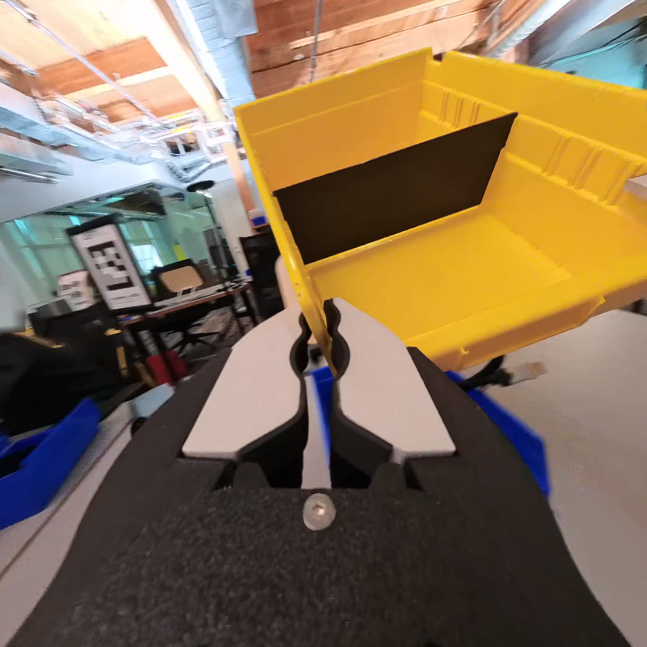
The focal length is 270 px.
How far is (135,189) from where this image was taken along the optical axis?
4.893 m

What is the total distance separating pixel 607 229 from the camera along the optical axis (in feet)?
0.571

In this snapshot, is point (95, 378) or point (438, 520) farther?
point (95, 378)

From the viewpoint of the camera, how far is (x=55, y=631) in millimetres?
39

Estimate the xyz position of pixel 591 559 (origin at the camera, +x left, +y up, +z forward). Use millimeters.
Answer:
(-253, -223, 257)

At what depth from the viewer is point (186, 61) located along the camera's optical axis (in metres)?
2.805

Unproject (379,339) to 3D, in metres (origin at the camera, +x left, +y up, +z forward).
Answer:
(-0.020, -0.006, 0.098)

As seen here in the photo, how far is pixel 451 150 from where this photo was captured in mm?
211

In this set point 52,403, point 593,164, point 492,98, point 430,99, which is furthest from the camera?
point 52,403

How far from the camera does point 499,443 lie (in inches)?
2.54

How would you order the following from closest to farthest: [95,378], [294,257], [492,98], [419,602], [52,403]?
1. [419,602]
2. [294,257]
3. [492,98]
4. [52,403]
5. [95,378]

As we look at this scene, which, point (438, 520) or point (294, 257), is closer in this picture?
point (438, 520)

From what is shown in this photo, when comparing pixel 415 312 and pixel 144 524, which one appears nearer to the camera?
pixel 144 524

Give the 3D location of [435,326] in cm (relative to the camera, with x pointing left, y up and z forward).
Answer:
(-8.3, -0.2, 20.0)

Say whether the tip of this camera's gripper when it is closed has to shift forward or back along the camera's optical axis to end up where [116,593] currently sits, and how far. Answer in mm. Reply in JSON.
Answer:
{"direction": "back", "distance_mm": 103}

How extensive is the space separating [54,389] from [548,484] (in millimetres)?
1349

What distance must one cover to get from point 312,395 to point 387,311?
17.62 inches

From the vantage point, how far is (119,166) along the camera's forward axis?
14.633 ft

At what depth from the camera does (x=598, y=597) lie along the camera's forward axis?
234 mm

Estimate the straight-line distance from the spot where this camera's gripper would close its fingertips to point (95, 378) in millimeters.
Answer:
1325

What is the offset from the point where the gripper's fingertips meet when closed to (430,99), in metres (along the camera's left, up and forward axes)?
(-0.111, 0.218, 0.134)

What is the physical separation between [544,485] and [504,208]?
0.276 m

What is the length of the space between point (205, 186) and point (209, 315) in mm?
2051

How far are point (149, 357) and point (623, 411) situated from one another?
315.3 centimetres

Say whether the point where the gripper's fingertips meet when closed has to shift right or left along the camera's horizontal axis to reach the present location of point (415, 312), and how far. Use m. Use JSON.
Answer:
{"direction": "right", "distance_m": 0.073}

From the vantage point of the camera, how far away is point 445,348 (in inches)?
5.24

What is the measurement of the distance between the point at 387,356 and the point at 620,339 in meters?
0.707
